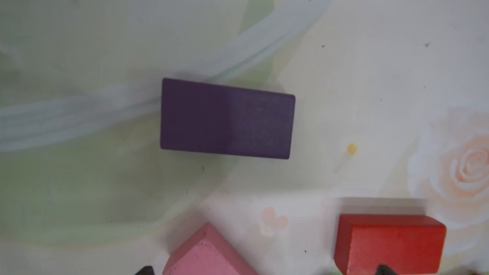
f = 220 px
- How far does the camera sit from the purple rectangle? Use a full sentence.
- The distance from the camera to the purple rectangle comes out to 0.10 meters.
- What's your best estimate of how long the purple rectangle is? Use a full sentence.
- Based on the photo, the length of the purple rectangle is estimated at 0.06 meters.
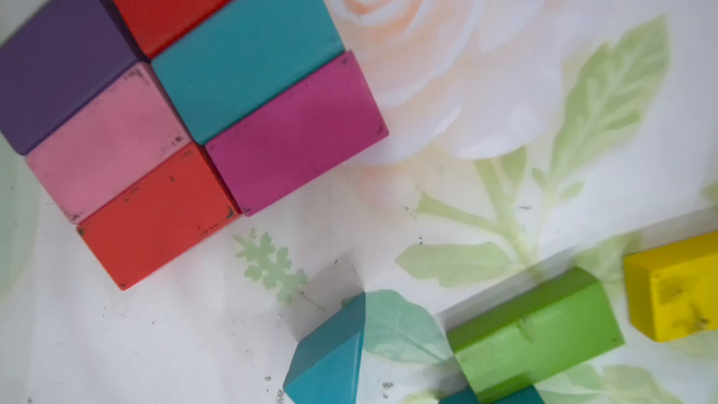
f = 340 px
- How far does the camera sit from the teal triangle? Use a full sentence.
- The distance from the camera to the teal triangle comes out to 0.13 meters.
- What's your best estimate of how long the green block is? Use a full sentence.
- Based on the photo, the length of the green block is estimated at 0.06 meters.
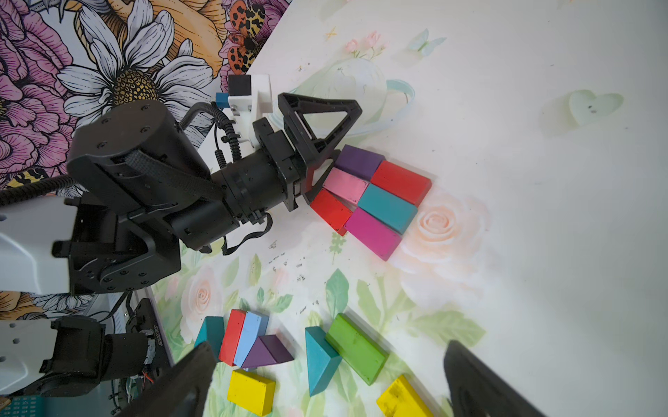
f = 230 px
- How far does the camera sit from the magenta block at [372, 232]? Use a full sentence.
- The distance from the camera to the magenta block at [372, 232] comes out to 0.26 meters.
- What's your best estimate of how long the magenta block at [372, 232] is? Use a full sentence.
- Based on the photo, the length of the magenta block at [372, 232] is estimated at 0.06 meters.
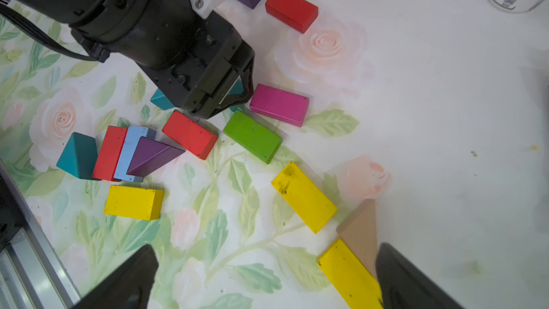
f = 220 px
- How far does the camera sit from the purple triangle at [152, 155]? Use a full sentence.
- The distance from the camera to the purple triangle at [152, 155] comes out to 0.24 meters.
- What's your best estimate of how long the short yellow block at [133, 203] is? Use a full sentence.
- Based on the photo, the length of the short yellow block at [133, 203] is estimated at 0.06 meters.
